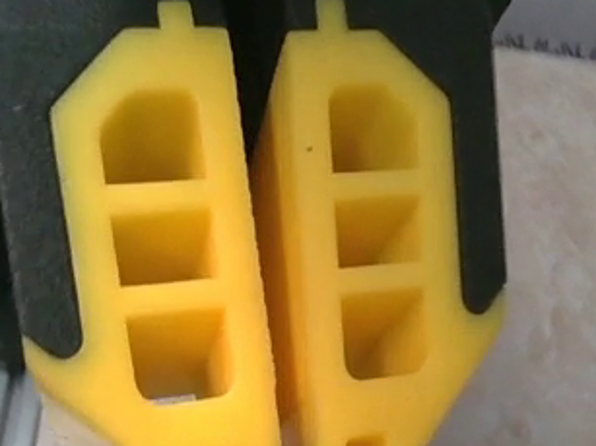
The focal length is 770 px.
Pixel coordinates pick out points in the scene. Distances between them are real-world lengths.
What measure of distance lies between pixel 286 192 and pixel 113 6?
0.027 metres

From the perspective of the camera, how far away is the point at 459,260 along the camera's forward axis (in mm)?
90

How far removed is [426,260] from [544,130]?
0.557m

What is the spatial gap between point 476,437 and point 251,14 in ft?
1.186

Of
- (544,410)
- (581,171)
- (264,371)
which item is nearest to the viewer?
(264,371)

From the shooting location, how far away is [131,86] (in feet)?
0.272

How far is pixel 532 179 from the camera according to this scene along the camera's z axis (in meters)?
0.570

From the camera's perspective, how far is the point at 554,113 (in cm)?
62.9

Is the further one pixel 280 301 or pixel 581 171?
pixel 581 171

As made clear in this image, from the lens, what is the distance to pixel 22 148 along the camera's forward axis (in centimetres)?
7.9

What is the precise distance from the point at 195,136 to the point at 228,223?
11 millimetres

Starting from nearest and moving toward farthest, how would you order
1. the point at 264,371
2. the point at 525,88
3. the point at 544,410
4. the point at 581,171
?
the point at 264,371, the point at 544,410, the point at 581,171, the point at 525,88

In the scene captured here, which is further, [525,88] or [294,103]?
[525,88]

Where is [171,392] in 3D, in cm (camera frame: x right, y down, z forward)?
(-1.6, 2.2, 9.7)

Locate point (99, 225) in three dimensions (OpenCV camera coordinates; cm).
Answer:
(-2.1, 0.0, 8.0)

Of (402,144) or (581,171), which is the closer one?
(402,144)

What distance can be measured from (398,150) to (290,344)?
2.7 cm

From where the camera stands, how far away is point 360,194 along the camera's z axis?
0.088 metres

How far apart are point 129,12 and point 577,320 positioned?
45.7 cm

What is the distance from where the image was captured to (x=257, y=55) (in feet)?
0.327

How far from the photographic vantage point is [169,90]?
0.084 metres

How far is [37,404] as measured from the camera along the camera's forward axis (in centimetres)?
38.1

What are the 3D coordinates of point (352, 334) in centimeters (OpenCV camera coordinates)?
(0.7, 1.4, 9.3)
